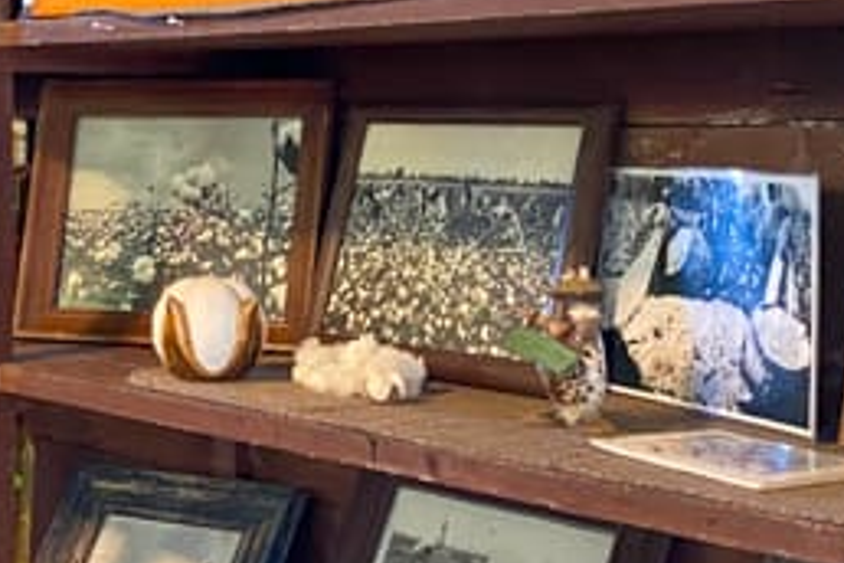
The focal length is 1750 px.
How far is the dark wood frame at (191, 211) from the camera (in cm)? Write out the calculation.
Endpoints: (25, 209), (323, 207)
Actual span ≈ 29.3 cm
Span in the image = √((323 - 25)² + (209 - 207)²) = 298 px
Depth = focal length × actual span / span in the image = 1750 × 29.3 / 298 = 172.1 cm
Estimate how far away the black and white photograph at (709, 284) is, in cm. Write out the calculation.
Endpoints: (709, 168), (709, 416)
Actual span ≈ 18.9 cm
Span in the image = 416 - 168 = 248 px
Depth = focal length × actual span / span in the image = 1750 × 18.9 / 248 = 133.4 cm
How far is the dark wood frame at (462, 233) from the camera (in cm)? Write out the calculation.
Endpoints: (321, 251), (590, 249)
Actual span ≈ 22.1 cm
Span in the image = √((590 - 321)² + (251 - 249)²) = 269 px
Depth = focal length × actual span / span in the image = 1750 × 22.1 / 269 = 143.8 cm
